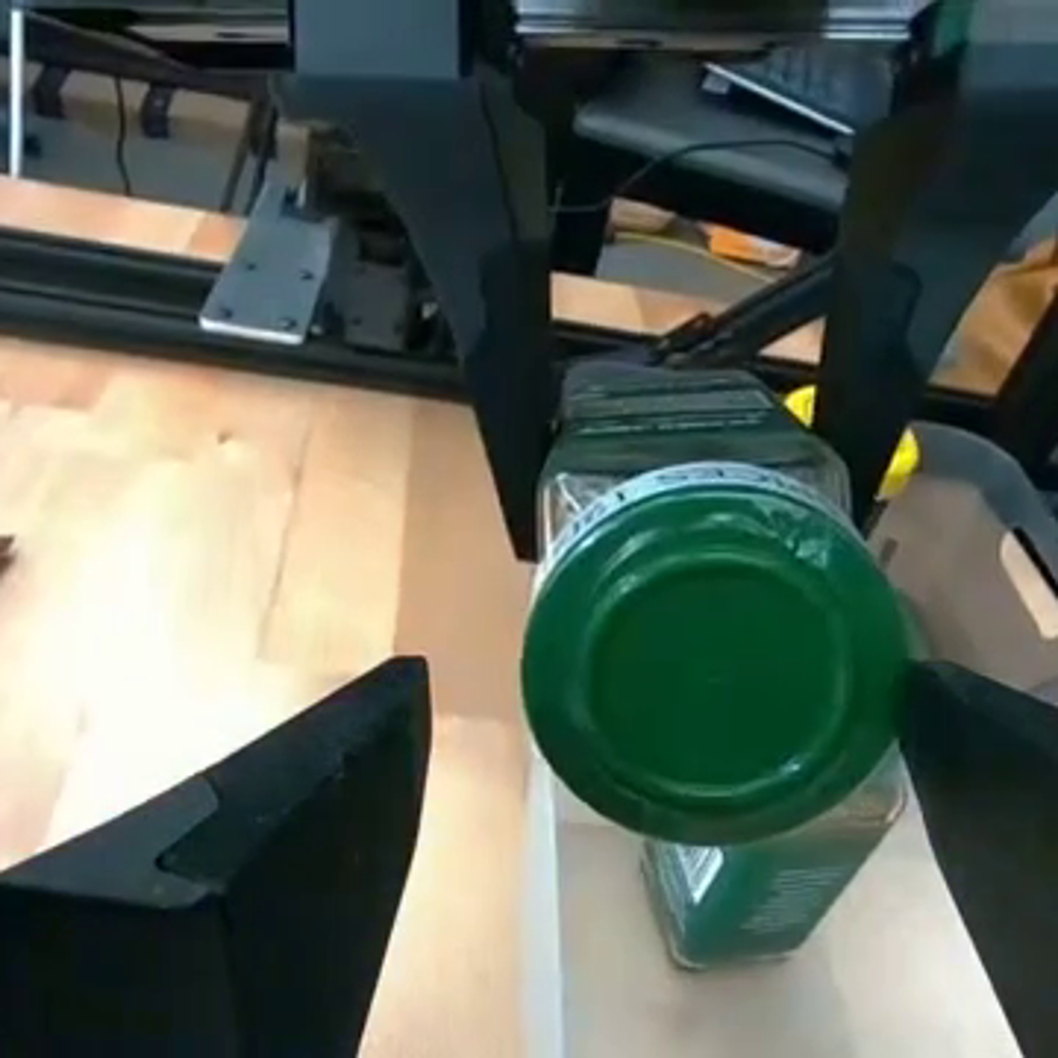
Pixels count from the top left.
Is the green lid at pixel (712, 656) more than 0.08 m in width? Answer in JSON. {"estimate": false}
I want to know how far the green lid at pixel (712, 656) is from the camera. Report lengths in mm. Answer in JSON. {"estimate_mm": 106}
